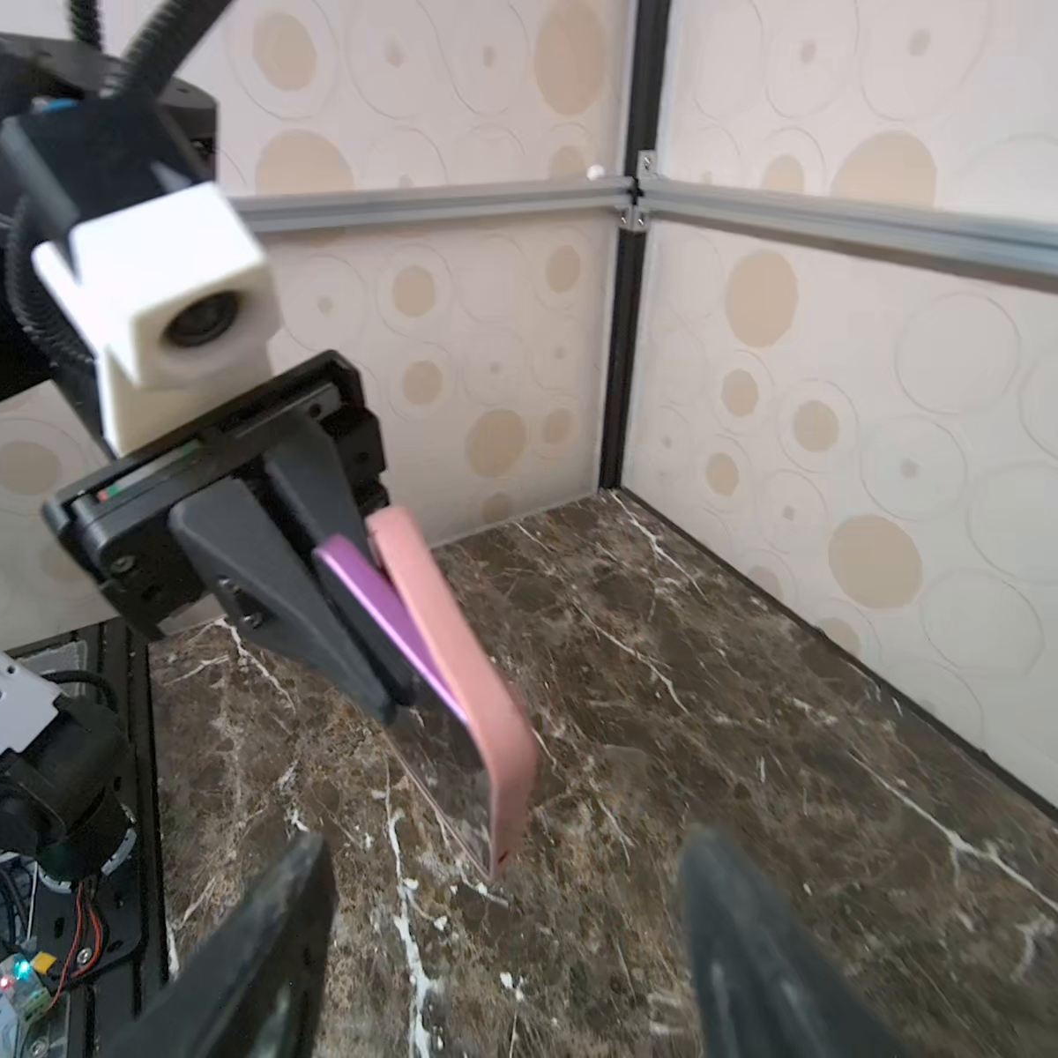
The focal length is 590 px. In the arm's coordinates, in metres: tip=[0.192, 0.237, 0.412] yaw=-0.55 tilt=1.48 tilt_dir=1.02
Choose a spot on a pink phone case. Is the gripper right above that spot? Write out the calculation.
Pink phone case: at (499, 725)
Where the gripper would land: below the picture
Gap right in the picture ≈ 0.000 m
Gap up in the picture ≈ 0.028 m
Picture right, in the arm's axes = (cos(yaw), sin(yaw)) = (cos(-0.55), sin(-0.55)) = (0.853, -0.523)
Picture up, in the arm's axes = (-sin(yaw), cos(yaw)) = (0.523, 0.853)
Move = gap right × picture right + gap up × picture up = 0.000 × (0.853, -0.523) + 0.028 × (0.523, 0.853) = (0.015, 0.024) m
Target = tip + move = (0.192, 0.237) + (0.015, 0.024) = (0.207, 0.261) m
Length of the move = √(0.015² + 0.024²) = 0.028 m
Lined up (within 0.02 m)? 0.028 ≥ 0.02, so no
